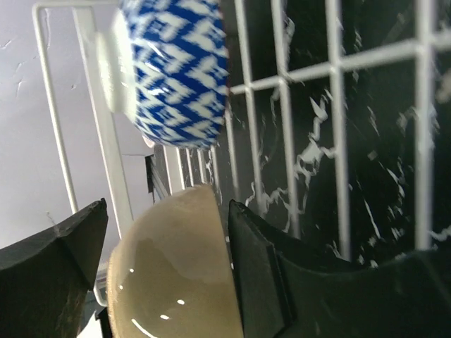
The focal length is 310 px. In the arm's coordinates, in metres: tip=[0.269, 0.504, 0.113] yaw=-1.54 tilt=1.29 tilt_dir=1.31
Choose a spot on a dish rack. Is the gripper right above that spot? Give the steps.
Dish rack: pixel (433, 41)
Going straight down, the gripper lands at: (165, 208)
Gap right in the picture ≈ 0.029 m
Gap up in the picture ≈ 0.077 m
Picture right, in the arm's axes = (cos(yaw), sin(yaw)) = (cos(-1.54), sin(-1.54)) = (0.031, -1.000)
Picture up, in the arm's axes = (-sin(yaw), cos(yaw)) = (1.000, 0.031)
Move = gap right × picture right + gap up × picture up = 0.029 × (0.031, -1.000) + 0.077 × (1.000, 0.031) = (0.078, -0.027) m
New position = tip + move = (0.269, 0.504) + (0.078, -0.027) = (0.347, 0.477) m
Distance to move = √(0.078² + (-0.027)²) = 0.083 m
Lined up (within 0.02 m)? 0.083 ≥ 0.02, so no
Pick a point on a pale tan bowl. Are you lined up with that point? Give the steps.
Pale tan bowl: pixel (171, 297)
Going straight down, the gripper lands at: (165, 208)
Gap right in the picture ≈ 0.040 m
Gap up in the picture ≈ -0.013 m
Picture right, in the arm's axes = (cos(yaw), sin(yaw)) = (cos(-1.54), sin(-1.54)) = (0.031, -1.000)
Picture up, in the arm's axes = (-sin(yaw), cos(yaw)) = (1.000, 0.031)
Move = gap right × picture right + gap up × picture up = 0.040 × (0.031, -1.000) + (-0.013) × (1.000, 0.031) = (-0.012, -0.040) m
New position = tip + move = (0.269, 0.504) + (-0.012, -0.040) = (0.257, 0.464) m
Distance to move = √((-0.012)² + (-0.040)²) = 0.042 m
Lined up (within 0.02 m)? 0.042 ≥ 0.02, so no
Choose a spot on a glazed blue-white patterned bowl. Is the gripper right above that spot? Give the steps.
Glazed blue-white patterned bowl: pixel (163, 56)
Going straight down, the gripper lands at: (165, 208)
Gap right in the picture ≈ -0.043 m
Gap up in the picture ≈ 0.060 m
Picture right, in the arm's axes = (cos(yaw), sin(yaw)) = (cos(-1.54), sin(-1.54)) = (0.031, -1.000)
Picture up, in the arm's axes = (-sin(yaw), cos(yaw)) = (1.000, 0.031)
Move = gap right × picture right + gap up × picture up = -0.043 × (0.031, -1.000) + 0.060 × (1.000, 0.031) = (0.059, 0.045) m
New position = tip + move = (0.269, 0.504) + (0.059, 0.045) = (0.328, 0.549) m
Distance to move = √(0.059² + 0.045²) = 0.074 m
Lined up (within 0.02 m)? 0.074 ≥ 0.02, so no
